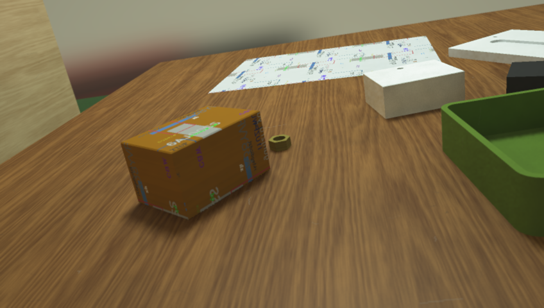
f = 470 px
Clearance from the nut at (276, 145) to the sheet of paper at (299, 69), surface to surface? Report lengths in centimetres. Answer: 21
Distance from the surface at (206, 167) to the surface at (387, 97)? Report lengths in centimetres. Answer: 19
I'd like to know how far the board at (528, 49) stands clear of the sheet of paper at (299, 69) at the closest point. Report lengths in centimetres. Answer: 1
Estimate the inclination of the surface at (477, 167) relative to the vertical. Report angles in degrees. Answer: 0
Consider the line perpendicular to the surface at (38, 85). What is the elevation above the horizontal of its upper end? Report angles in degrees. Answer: 0
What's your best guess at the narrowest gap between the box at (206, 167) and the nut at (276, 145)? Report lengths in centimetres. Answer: 3
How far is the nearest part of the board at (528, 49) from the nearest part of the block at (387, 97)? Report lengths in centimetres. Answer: 11
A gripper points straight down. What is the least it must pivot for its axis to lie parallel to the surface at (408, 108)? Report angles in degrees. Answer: 0
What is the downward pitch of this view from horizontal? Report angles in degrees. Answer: 22
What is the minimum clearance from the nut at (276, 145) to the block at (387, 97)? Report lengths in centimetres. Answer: 9
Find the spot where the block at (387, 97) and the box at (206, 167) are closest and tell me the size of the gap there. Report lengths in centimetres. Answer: 13
